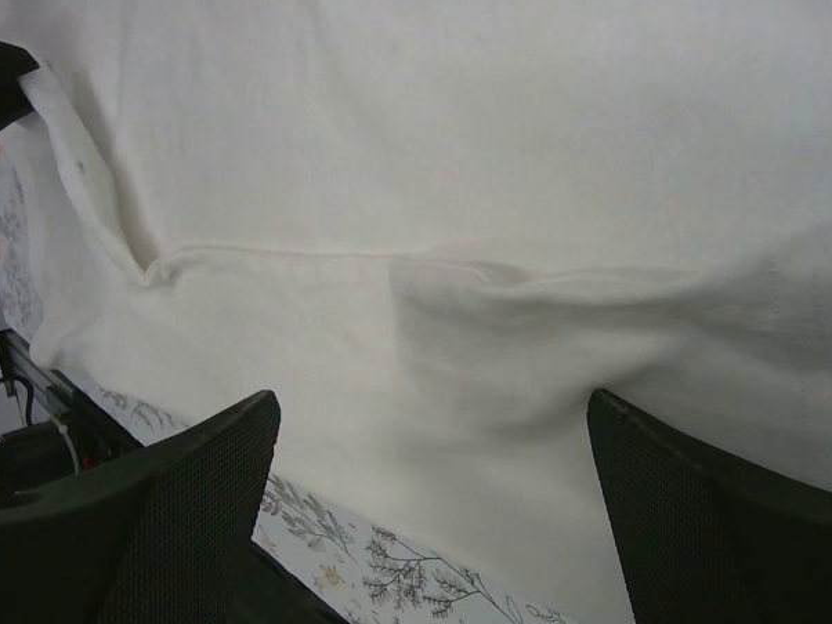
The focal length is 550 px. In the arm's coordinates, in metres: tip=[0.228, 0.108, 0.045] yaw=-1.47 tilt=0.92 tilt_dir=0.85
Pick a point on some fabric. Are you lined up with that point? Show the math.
Fabric: pixel (431, 218)
Spot straight below the gripper: (505, 371)
Offset right in the picture ≈ -0.031 m
Offset up in the picture ≈ 0.046 m
Picture right, in the arm's axes = (cos(yaw), sin(yaw)) = (cos(-1.47), sin(-1.47)) = (0.101, -0.995)
Picture up, in the arm's axes = (-sin(yaw), cos(yaw)) = (0.995, 0.101)
Move = offset right × picture right + offset up × picture up = -0.031 × (0.101, -0.995) + 0.046 × (0.995, 0.101) = (0.043, 0.035) m
Goal = tip + move = (0.228, 0.108) + (0.043, 0.035) = (0.271, 0.143) m
Length of the move = √(0.043² + 0.035²) = 0.055 m
Lined up (within 0.02 m)? 0.055 ≥ 0.02, so no
